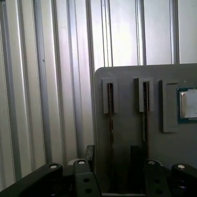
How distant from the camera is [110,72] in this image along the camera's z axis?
0.601ft

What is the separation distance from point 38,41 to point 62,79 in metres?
0.053

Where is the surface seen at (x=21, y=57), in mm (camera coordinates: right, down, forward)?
(-91, -49, 192)

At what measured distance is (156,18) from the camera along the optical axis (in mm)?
185

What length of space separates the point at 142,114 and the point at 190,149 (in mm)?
72

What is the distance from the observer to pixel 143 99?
0.542 feet

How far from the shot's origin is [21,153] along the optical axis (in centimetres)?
19.8

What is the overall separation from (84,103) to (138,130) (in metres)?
0.070

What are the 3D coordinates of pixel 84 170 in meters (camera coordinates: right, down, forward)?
(-0.009, 0.044, 0.099)

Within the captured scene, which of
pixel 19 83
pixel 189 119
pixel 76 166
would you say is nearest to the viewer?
pixel 76 166

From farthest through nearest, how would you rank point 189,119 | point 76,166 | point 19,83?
point 19,83
point 189,119
point 76,166

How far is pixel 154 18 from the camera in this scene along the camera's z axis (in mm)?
185

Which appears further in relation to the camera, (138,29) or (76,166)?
(138,29)

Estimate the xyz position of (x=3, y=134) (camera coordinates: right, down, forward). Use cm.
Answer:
(-11.5, 4.4, 19.7)

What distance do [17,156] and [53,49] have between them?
13.6 centimetres

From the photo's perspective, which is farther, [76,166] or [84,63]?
[84,63]

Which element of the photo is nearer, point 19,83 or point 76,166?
point 76,166

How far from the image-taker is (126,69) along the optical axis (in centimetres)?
18.3

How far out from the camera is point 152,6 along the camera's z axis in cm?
18.4

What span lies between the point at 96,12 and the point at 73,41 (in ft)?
0.138

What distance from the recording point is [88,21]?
18.8 centimetres

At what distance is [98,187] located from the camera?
81mm

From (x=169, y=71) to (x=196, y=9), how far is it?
0.078m
